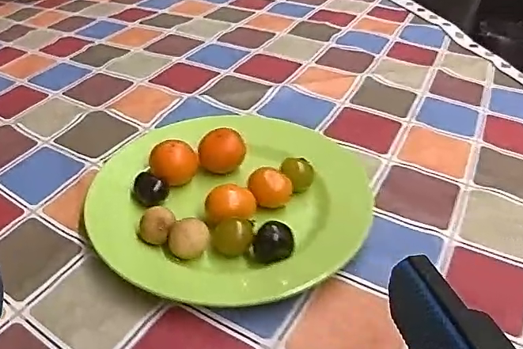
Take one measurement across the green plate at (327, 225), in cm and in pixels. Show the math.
Physical span ≈ 21.6 cm
Edge pixels: (84, 211), (372, 211)
Span in pixels = 372 − 84 = 288 px
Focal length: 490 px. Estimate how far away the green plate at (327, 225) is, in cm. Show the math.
Depth = focal length × physical span / span in pixels = 490 × 21.6 / 288 = 36.8 cm
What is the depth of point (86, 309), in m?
0.303
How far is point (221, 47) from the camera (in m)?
0.667
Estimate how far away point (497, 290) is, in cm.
27.9
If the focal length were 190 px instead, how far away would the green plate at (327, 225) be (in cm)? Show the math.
Depth = focal length × physical span / span in pixels = 190 × 21.6 / 288 = 14.2 cm
